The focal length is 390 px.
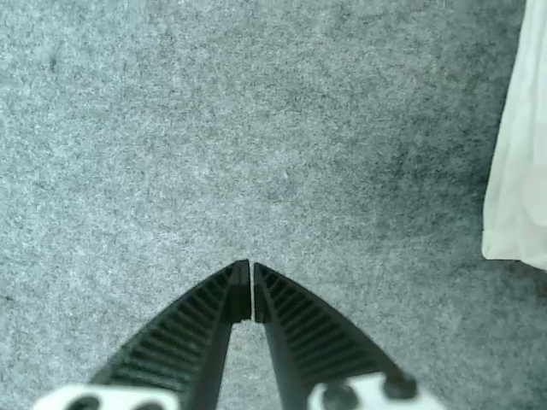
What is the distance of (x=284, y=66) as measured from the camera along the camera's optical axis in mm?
216

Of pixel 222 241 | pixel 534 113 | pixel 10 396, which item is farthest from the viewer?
pixel 10 396

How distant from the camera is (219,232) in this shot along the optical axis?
0.23 m

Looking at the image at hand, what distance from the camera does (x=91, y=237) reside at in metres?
0.25

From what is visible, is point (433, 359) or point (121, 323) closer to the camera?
point (433, 359)

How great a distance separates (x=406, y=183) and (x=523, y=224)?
2.30 inches

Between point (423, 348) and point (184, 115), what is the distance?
0.617 ft

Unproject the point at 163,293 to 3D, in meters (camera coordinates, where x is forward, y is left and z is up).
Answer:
(0.239, 0.067, -0.054)

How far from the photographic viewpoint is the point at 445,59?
199mm

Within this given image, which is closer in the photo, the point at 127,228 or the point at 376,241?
the point at 376,241

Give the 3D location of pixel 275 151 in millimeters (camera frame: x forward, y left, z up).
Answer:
(220, -2, 31)

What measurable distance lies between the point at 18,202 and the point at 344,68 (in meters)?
0.22

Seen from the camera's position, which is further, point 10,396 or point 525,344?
point 10,396

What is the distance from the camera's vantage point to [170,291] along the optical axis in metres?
0.24

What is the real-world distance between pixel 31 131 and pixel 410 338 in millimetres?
263

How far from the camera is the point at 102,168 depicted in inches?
9.48

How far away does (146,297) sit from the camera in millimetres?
241

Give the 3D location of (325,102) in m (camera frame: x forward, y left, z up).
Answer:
(0.213, -0.029, 0.057)

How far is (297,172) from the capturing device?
0.22m

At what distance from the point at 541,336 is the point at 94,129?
0.28 m

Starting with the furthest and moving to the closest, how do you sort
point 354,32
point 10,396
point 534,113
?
1. point 10,396
2. point 354,32
3. point 534,113

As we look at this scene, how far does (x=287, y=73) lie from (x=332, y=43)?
2.8cm

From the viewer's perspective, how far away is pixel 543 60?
7.26 inches
